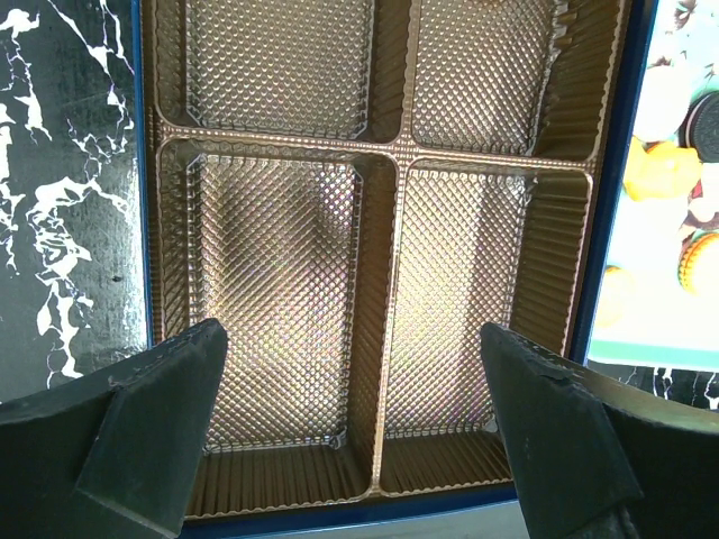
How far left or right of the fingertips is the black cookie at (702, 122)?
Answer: Something like 21.7 centimetres right.
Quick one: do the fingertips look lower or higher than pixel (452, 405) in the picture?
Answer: The fingertips are higher in the picture.
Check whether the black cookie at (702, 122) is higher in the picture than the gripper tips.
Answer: Yes.
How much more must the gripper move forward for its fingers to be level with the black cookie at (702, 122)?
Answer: Around 17.0 centimetres to go.
